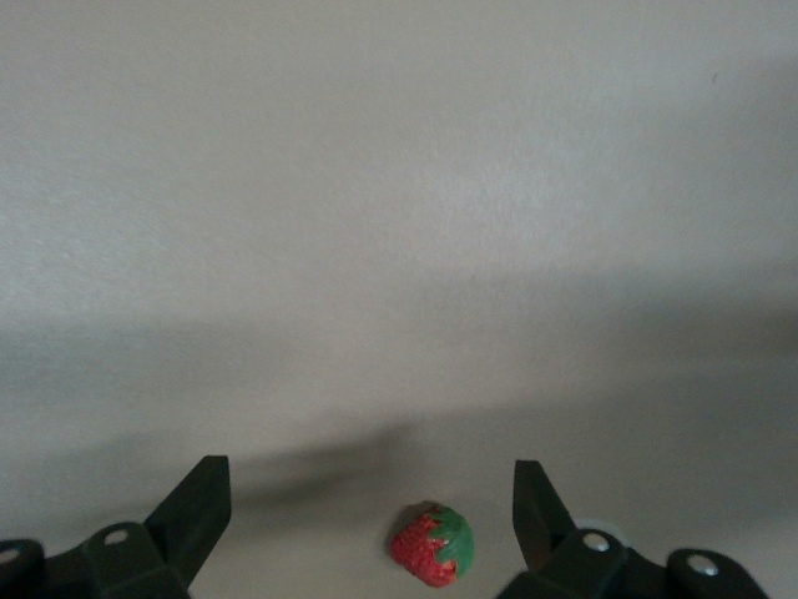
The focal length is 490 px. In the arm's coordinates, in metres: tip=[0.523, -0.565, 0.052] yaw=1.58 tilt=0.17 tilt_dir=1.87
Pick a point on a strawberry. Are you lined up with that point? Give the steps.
Strawberry: at (433, 548)
Where the gripper would land: (360, 437)
Error right in the image ~ 0.028 m
Error up in the image ~ -0.043 m
Image right, in the arm's axes = (cos(yaw), sin(yaw)) = (cos(1.58), sin(1.58)) = (-0.009, 1.000)
Image up, in the arm's axes = (-sin(yaw), cos(yaw)) = (-1.000, -0.009)
Move = error right * image right + error up * image up = 0.028 * (-0.009, 1.000) + (-0.043) * (-1.000, -0.009) = (0.043, 0.028) m
New position = tip + move = (0.523, -0.565) + (0.043, 0.028) = (0.566, -0.537) m
Distance to move = sqrt(0.043**2 + 0.028**2) = 0.051 m
Lined up (within 0.02 m)? 0.051 >= 0.02, so no
